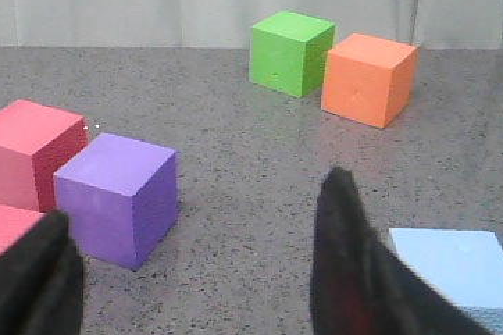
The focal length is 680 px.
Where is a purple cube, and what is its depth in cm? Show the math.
Location: (117, 186)
Opposite edges: (99, 257), (130, 139)
Apparent span = √((130 - 99)² + (257 - 139)²) = 122 px
Actual span ≈ 8.2 cm
Depth = focal length × actual span / apparent span = 680 × 8.2 / 122 = 45.7 cm
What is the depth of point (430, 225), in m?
0.49
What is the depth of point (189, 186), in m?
0.54
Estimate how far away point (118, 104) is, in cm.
65.7
